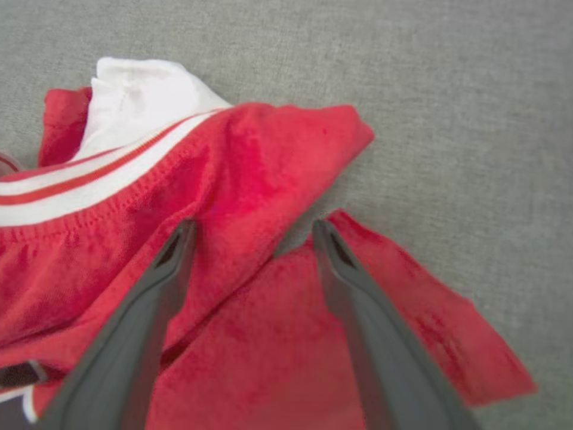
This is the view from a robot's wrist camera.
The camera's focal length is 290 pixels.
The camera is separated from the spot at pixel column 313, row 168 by 103 millimetres.
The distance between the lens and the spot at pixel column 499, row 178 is 131 millimetres.
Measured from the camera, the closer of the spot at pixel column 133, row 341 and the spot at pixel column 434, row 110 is the spot at pixel column 133, row 341.
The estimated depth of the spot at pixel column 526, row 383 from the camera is 118 millimetres.
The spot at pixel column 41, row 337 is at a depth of 95 millimetres.
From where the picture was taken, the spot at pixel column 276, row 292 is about 121 millimetres away.
